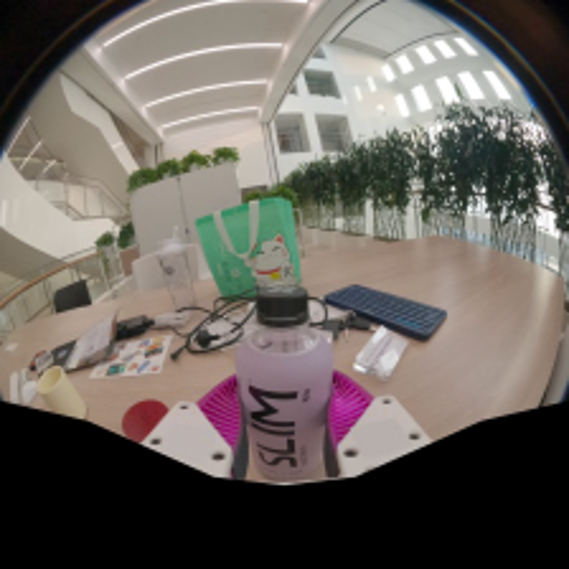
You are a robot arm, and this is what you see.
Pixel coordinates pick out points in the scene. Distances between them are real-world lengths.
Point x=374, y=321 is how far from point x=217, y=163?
Just about 2.994 metres.
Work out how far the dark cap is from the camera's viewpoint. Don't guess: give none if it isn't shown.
Its depth is about 0.100 metres.
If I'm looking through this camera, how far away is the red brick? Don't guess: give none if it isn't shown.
none
